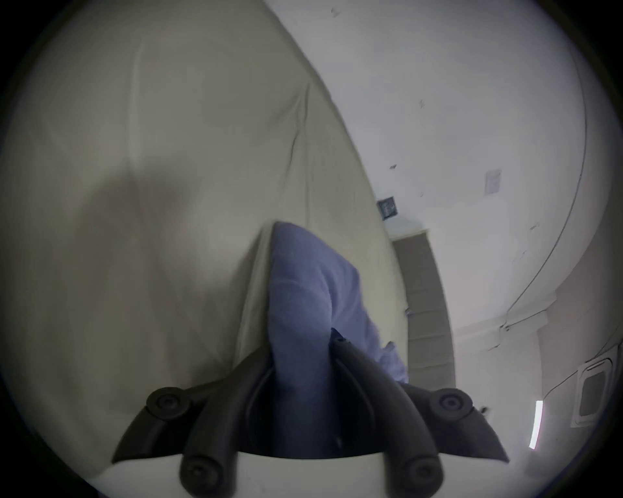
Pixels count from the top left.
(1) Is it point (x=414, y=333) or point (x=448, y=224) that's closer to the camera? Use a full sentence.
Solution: Of point (x=414, y=333) and point (x=448, y=224), nearest the camera position is point (x=414, y=333).
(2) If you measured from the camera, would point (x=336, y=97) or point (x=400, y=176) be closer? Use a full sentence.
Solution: Of point (x=400, y=176) and point (x=336, y=97), the one nearer the lens is point (x=336, y=97).
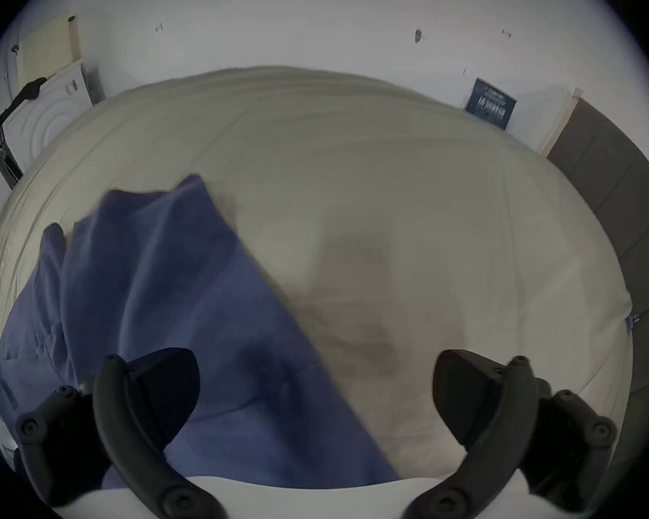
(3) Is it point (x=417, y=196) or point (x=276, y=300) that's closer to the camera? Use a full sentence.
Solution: Of point (x=417, y=196) and point (x=276, y=300), nearest the camera position is point (x=276, y=300).
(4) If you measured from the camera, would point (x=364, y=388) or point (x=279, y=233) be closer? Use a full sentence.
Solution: Of point (x=279, y=233) and point (x=364, y=388), the one nearer the lens is point (x=364, y=388).
